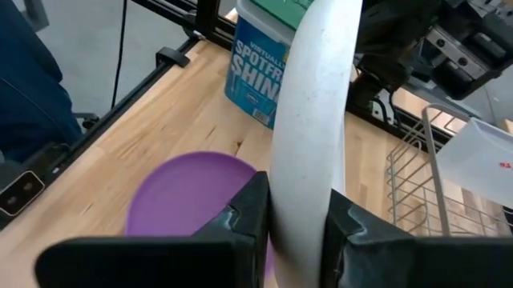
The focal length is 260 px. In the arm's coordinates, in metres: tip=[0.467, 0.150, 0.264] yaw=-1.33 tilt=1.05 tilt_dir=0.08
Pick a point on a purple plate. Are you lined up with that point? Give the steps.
Purple plate: pixel (193, 201)
Spot straight below the gripper: (281, 189)
Offset right in the image ≈ -0.031 m
Offset up in the image ≈ 0.109 m, after correcting for the viewing angle (in raw pixels, the point is below the landing spot)
Image right, in the arm's axes = (cos(yaw), sin(yaw)) = (cos(-1.33), sin(-1.33)) = (0.238, -0.971)
Image up, in the arm's axes = (-sin(yaw), cos(yaw)) = (0.971, 0.238)
Move = offset right × image right + offset up × image up = -0.031 × (0.238, -0.971) + 0.109 × (0.971, 0.238) = (0.098, 0.056) m
Target = tip + move = (0.467, 0.150) + (0.098, 0.056) = (0.565, 0.206) m
Distance to move = √(0.098² + 0.056²) = 0.113 m
Lined up (within 0.02 m)? 0.113 ≥ 0.02, so no
